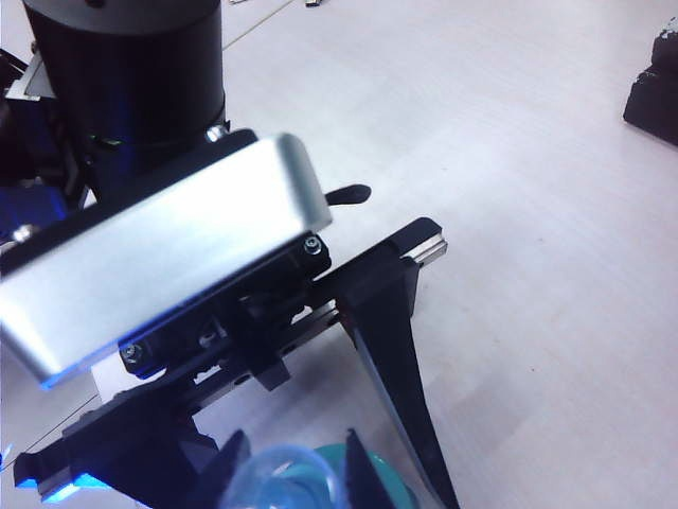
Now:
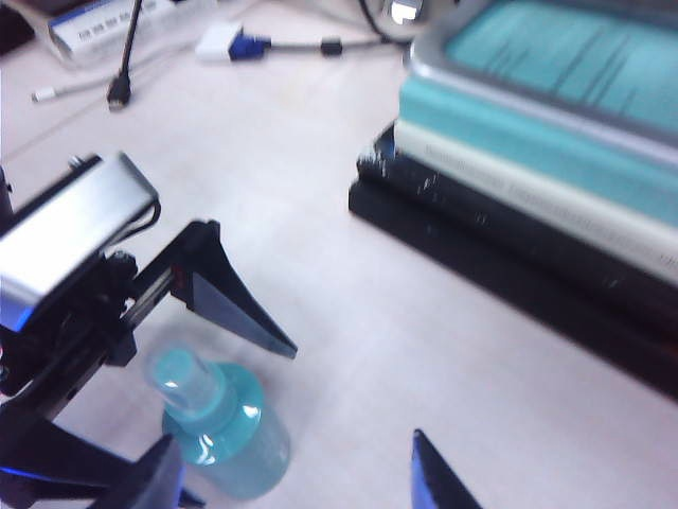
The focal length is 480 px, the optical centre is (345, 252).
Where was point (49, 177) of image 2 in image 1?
[244, 82]
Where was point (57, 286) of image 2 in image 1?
moved
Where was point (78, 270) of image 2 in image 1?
moved
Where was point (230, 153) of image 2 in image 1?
[446, 49]
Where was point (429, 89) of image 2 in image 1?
out of view
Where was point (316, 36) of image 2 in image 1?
out of view
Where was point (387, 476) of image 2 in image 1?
out of view
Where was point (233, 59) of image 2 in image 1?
out of view
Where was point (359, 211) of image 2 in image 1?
[642, 123]
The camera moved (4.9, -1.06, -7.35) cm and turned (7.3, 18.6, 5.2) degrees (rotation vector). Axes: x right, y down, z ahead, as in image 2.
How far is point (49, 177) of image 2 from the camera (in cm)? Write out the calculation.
Same point in image 1: (244, 82)
Lens distortion: small
With the camera's turn undone = (244, 82) rotated by (-7.3, -18.6, -5.2) degrees = (56, 149)
Shift in y = 149 - 177 = -28 px
Pixels from centre = 149 - 252 = -103 px
Depth = (focal length · move down - pixels from centre · move ahead) / shift = (480 · (-1.06) - (-103) · (-7.35)) / (-28) = (-508.8 - 757.05) / (-28) = -1265.85 / (-28) = 45.2 cm
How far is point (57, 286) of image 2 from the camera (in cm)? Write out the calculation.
Same point in image 1: it moved, so can't triangulate
Estimated depth ≈ 15.2 cm
